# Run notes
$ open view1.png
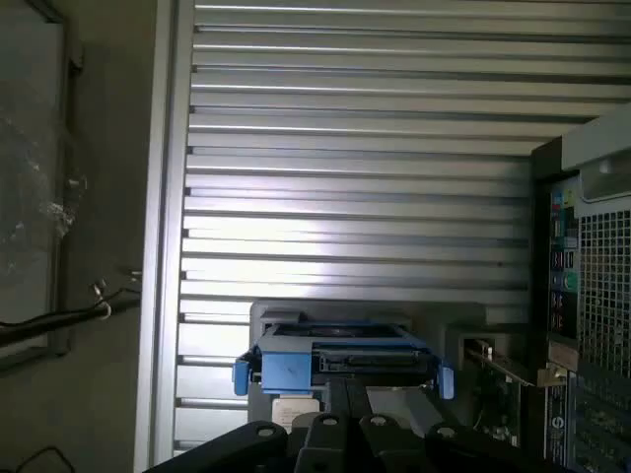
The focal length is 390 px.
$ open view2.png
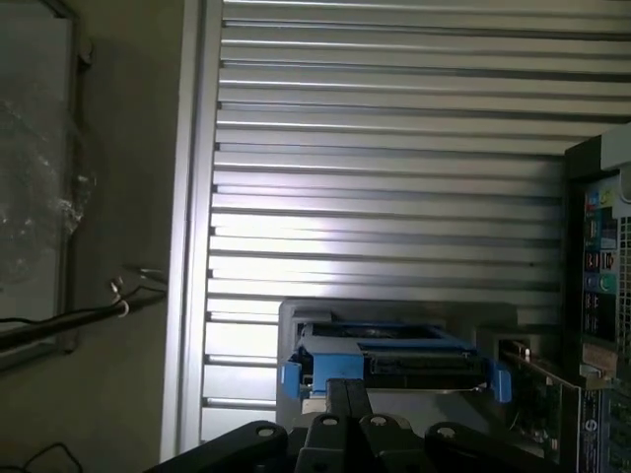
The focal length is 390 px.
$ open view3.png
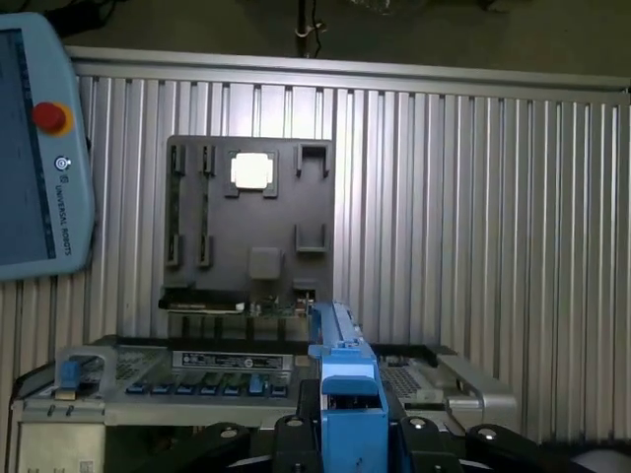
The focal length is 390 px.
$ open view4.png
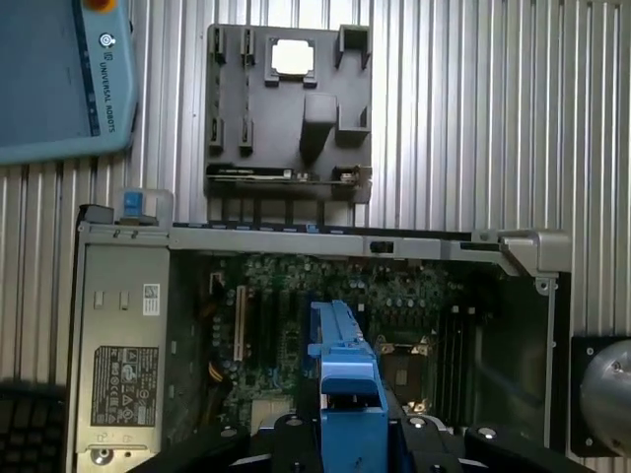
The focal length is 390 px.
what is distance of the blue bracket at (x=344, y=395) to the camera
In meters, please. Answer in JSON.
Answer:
{"result_m": 0.114}
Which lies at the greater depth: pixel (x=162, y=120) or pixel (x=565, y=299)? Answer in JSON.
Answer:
{"result": "pixel (x=162, y=120)"}
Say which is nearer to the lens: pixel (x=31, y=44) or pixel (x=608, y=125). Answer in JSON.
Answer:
{"result": "pixel (x=31, y=44)"}
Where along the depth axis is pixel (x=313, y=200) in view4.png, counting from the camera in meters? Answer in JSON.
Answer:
{"result_m": 0.484}
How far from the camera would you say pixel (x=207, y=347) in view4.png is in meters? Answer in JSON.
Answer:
{"result_m": 0.444}
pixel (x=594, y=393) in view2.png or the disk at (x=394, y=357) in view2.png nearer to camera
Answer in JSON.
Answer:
{"result": "disk at (x=394, y=357) in view2.png"}
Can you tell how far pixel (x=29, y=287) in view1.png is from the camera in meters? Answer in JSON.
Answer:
{"result_m": 1.084}
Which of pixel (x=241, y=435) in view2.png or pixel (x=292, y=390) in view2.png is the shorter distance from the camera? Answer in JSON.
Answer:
{"result": "pixel (x=241, y=435) in view2.png"}
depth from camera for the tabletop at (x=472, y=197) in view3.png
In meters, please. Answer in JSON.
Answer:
{"result_m": 0.500}
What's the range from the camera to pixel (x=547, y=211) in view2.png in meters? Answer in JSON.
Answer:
{"result_m": 0.354}
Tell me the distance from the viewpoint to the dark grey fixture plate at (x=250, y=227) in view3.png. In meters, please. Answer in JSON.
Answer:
{"result_m": 0.472}
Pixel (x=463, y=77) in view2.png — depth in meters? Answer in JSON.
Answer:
{"result_m": 0.362}
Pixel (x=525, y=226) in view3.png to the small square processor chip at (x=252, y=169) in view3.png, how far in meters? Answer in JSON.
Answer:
{"result_m": 0.356}
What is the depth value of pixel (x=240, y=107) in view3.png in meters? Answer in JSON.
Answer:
{"result_m": 0.483}
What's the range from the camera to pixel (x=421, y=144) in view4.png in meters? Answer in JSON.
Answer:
{"result_m": 0.495}
